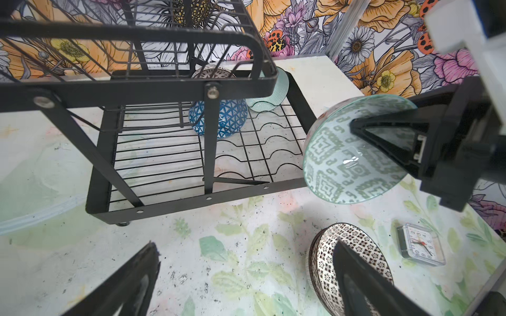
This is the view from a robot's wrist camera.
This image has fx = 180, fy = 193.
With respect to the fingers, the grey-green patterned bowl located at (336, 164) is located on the right.
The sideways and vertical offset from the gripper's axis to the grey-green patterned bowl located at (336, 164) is 121 mm right and 29 mm down.
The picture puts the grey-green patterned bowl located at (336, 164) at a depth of 232 mm.
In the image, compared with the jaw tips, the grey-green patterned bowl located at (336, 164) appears higher.
